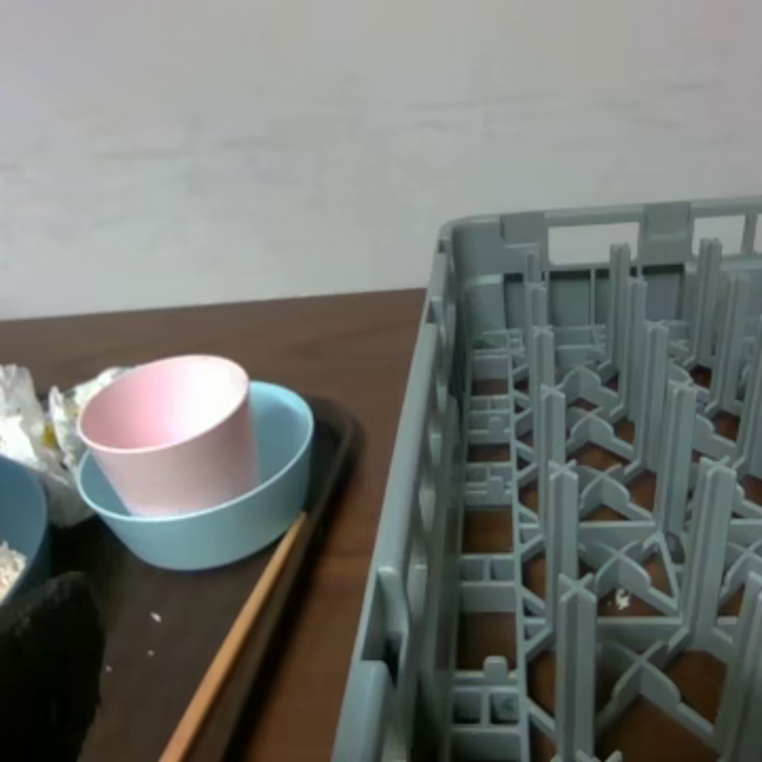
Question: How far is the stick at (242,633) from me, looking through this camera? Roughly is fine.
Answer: About 29 cm

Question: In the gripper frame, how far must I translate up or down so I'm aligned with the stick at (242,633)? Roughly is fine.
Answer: 15 cm down

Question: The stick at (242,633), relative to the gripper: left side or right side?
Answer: Left

